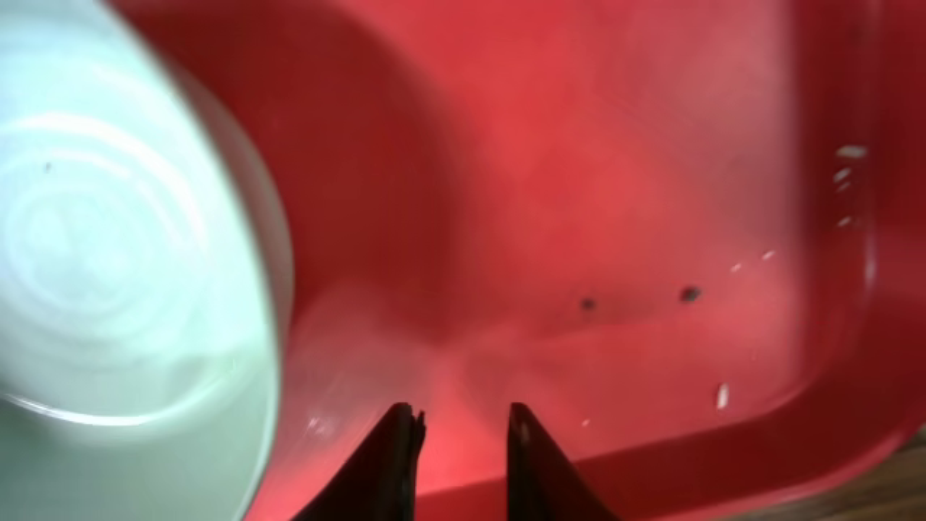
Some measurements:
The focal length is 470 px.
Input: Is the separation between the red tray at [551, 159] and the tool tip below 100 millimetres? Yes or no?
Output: yes
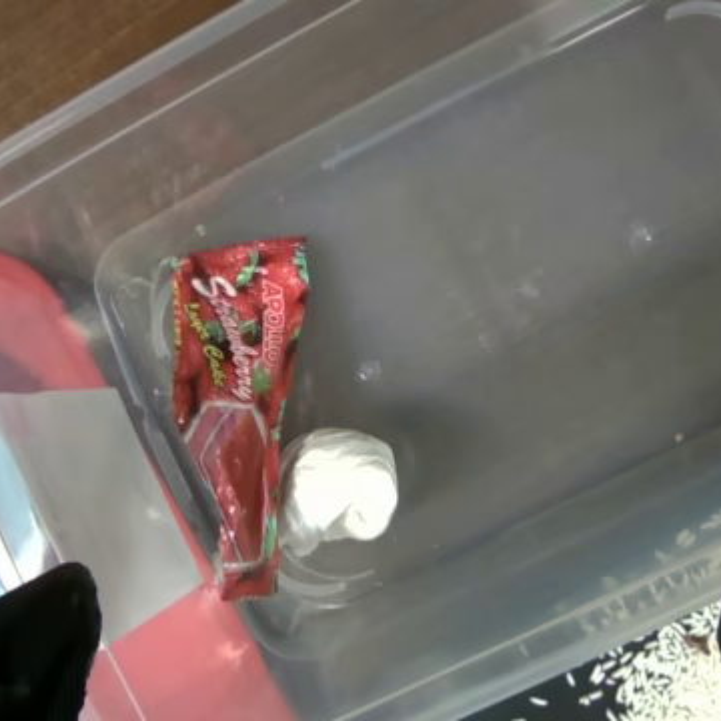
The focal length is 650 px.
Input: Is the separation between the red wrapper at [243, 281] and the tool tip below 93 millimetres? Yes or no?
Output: no
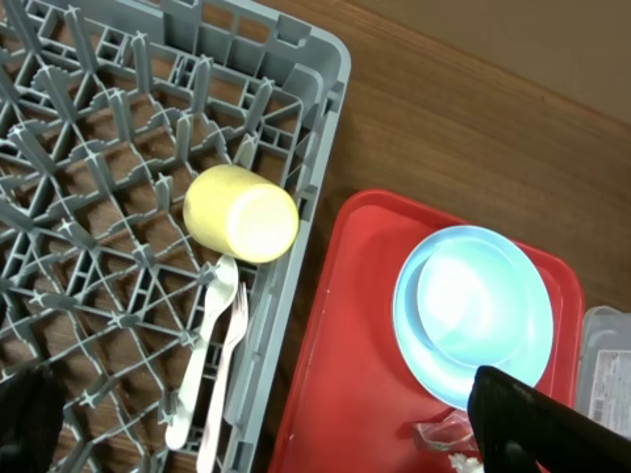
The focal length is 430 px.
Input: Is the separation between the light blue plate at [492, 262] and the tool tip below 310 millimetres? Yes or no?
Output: no
